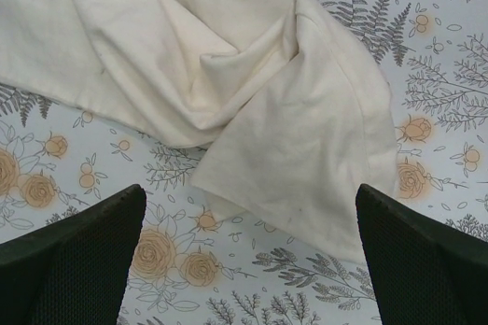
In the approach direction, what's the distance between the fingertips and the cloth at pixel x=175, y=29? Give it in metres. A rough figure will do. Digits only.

0.15

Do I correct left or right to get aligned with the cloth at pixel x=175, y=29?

left

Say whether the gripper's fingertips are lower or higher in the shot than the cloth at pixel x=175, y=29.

lower

